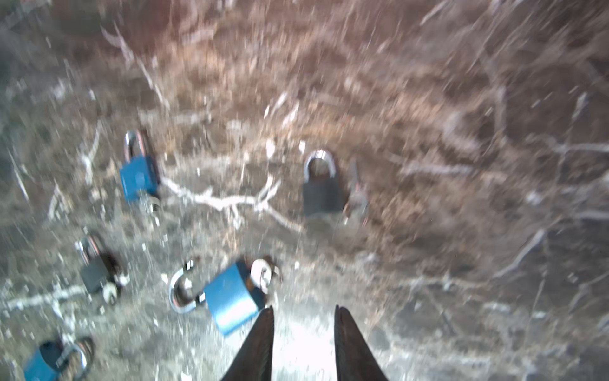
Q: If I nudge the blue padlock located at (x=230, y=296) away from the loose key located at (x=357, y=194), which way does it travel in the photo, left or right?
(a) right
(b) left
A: (b)
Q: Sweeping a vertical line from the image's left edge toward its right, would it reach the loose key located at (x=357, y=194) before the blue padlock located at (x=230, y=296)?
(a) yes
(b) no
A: (b)
